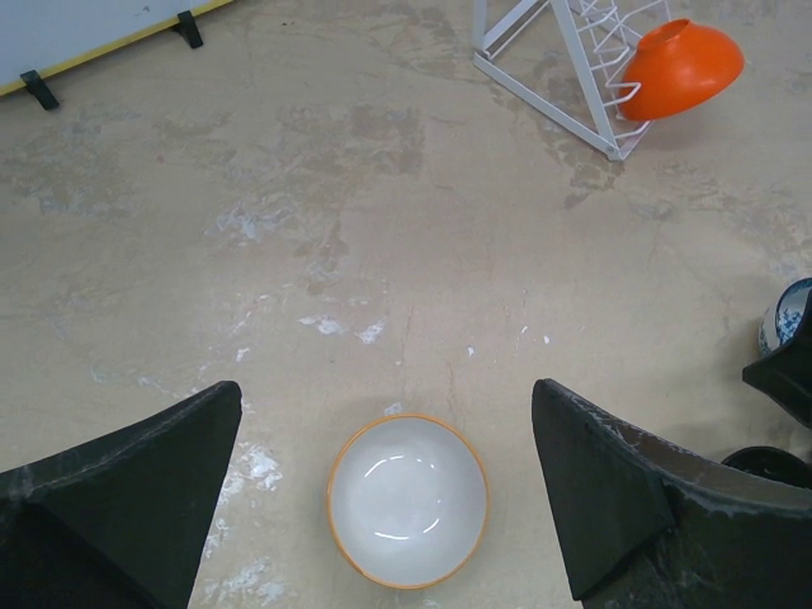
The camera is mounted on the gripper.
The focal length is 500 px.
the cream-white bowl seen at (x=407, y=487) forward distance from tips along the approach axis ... 7.0 cm
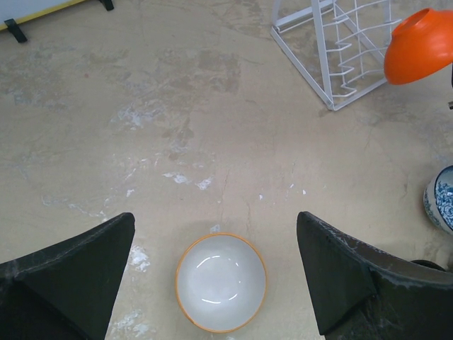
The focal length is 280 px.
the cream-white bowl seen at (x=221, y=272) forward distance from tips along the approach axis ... 6.7 cm
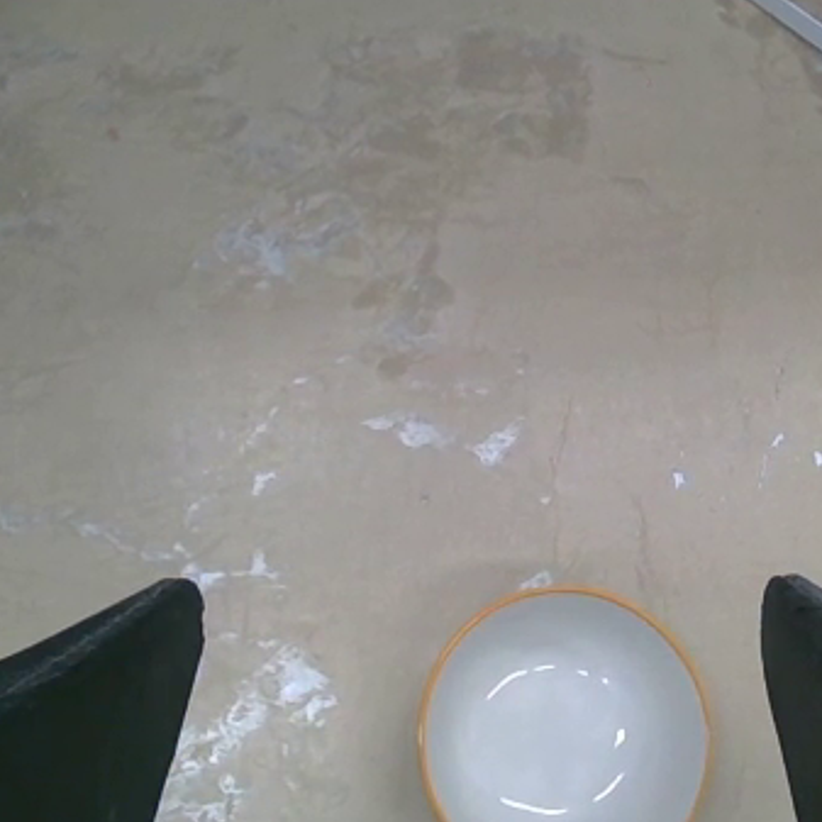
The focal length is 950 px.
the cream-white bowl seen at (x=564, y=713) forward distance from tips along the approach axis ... 10.1 cm
